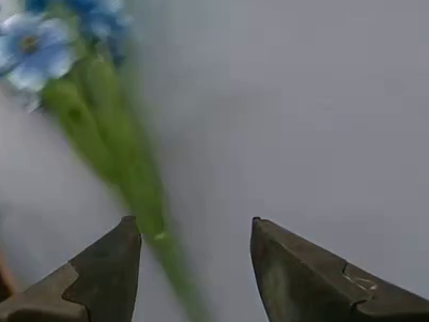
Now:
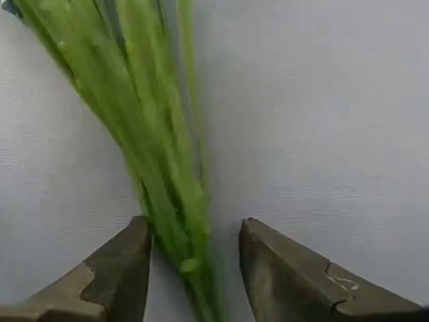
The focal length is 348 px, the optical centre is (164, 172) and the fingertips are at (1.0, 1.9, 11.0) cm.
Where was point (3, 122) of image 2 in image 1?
[42, 174]
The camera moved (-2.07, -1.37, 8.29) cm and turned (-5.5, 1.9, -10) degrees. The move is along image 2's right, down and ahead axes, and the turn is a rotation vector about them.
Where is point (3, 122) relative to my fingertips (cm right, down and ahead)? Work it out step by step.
Same point in image 1: (42, 174)
Lens distortion: small
Without the rotation = (42, 174) rotated by (5.5, -1.9, 10) degrees = (33, 118)
Disparity in x = 33 - 3 = 30 px
Pixels from centre = 33 - 164 = -131 px
Depth = (focal length * move right - pixels from centre * move ahead) / disparity = (348 * (-2.07) - (-131) * 8.29) / 30 = (-720.36 - (-1085.99)) / 30 = 365.63 / 30 = 12.2 cm
Right of the camera = (x - centre x) * depth / focal length = (3 - 164) * 12.2 / 348 = -5.6 cm
Down from the camera = (y - centre y) * depth / focal length = (122 - 172) * 12.2 / 348 = -1.8 cm
Offset = (right, down, depth) - fingertips = (-5.6, -1.8, 12.2) - (1.0, 1.9, 11.0) = (-6.6, -3.7, 1.2) cm
Would the fingertips close on that exact spot? no
